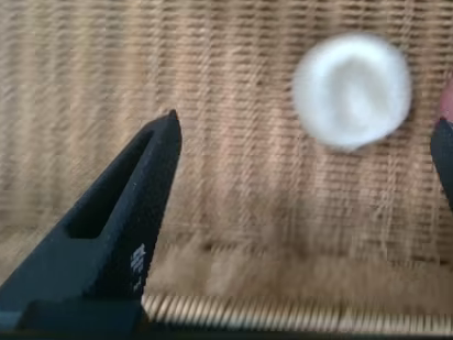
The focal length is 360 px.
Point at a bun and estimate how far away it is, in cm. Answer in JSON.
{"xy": [353, 89], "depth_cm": 17.1}
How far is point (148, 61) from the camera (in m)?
0.204
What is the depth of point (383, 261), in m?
0.211
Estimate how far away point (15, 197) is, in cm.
20.7
